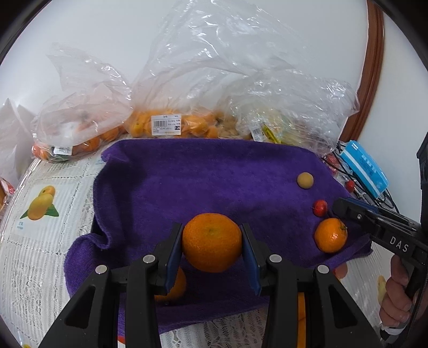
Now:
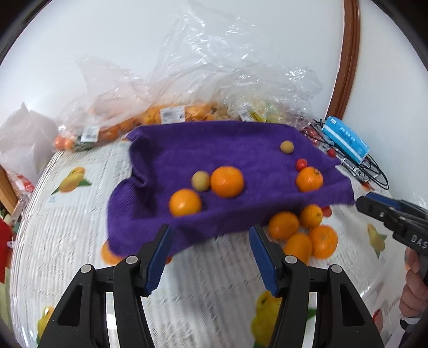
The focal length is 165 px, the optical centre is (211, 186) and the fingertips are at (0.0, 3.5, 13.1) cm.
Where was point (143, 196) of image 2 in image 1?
[109, 255]
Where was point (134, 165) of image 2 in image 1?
[97, 211]
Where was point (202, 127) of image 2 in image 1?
[201, 146]
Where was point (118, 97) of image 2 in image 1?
[94, 101]
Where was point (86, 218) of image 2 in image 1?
[50, 261]
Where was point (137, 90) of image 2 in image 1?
[116, 93]
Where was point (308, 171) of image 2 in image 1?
[332, 224]
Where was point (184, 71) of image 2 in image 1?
[180, 66]
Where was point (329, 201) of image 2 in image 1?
[347, 257]
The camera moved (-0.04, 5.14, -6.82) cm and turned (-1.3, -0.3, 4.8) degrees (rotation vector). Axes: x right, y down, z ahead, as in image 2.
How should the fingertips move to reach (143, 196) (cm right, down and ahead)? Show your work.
In image 1: (109, 255)
Lens distortion: too large to triangulate
Estimated depth ≈ 17.5 cm
Right of the camera ≈ -7.7 cm
Down from the camera ≈ 1.2 cm
Offset = (right, down, depth) − fingertips = (-7.7, 1.2, 17.5) − (0.0, 3.5, 13.1) = (-7.7, -2.3, 4.4) cm
Would closing now pinch that exact spot? no
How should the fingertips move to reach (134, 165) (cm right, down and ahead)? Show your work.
In image 1: (97, 211)
Lens distortion: too large to triangulate
Estimated depth ≈ 18.9 cm
Right of the camera ≈ -9.6 cm
Down from the camera ≈ -2.6 cm
Offset = (right, down, depth) − fingertips = (-9.6, -2.6, 18.9) − (0.0, 3.5, 13.1) = (-9.6, -6.1, 5.8) cm
Would closing now pinch that exact spot? no
